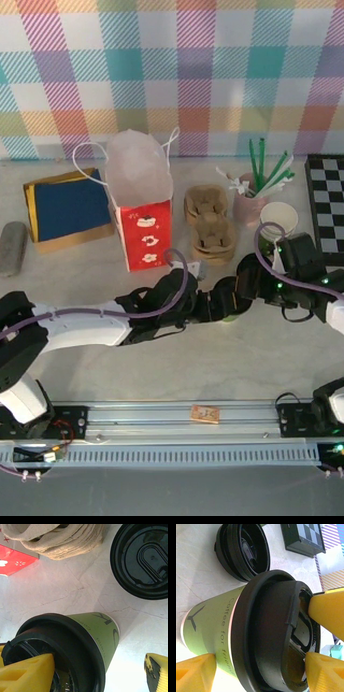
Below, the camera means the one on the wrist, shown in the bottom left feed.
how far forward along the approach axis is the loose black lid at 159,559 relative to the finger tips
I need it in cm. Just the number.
9.2
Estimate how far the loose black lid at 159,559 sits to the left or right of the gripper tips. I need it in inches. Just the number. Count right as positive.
2.7
